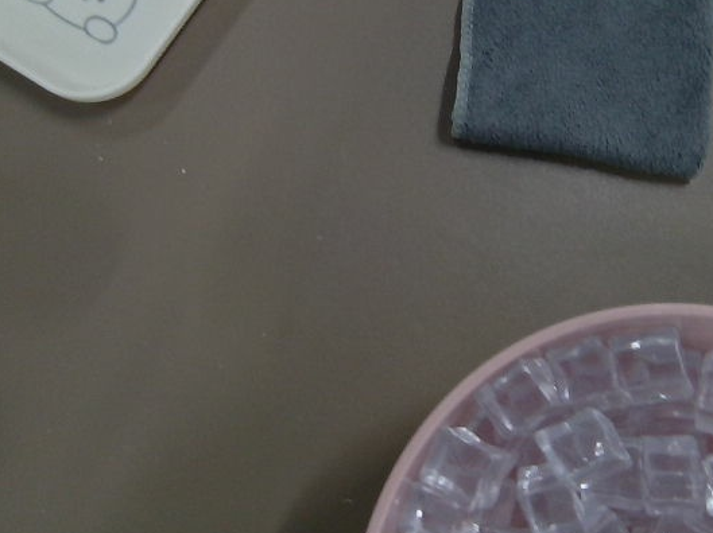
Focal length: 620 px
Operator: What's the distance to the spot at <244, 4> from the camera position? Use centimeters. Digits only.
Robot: 32.2
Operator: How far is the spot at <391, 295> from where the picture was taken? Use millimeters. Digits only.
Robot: 297
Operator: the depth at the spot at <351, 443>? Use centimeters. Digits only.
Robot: 28.6
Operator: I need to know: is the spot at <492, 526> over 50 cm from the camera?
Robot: No.
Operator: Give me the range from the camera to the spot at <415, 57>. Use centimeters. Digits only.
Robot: 31.6
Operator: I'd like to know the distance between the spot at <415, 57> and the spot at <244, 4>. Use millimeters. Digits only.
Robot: 93
